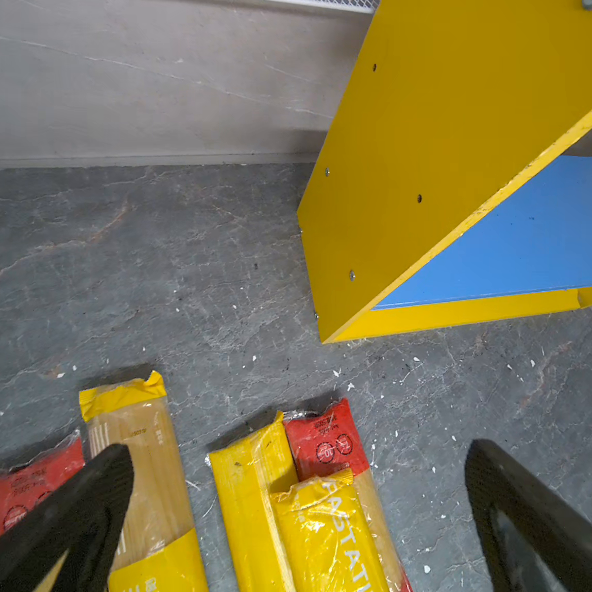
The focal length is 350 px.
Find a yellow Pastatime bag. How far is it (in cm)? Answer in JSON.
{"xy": [326, 537], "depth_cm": 34.1}
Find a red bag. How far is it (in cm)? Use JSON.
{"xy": [11, 492], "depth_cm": 31.5}
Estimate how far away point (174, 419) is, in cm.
39.5
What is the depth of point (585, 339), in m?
0.597
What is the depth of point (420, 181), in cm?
25.1
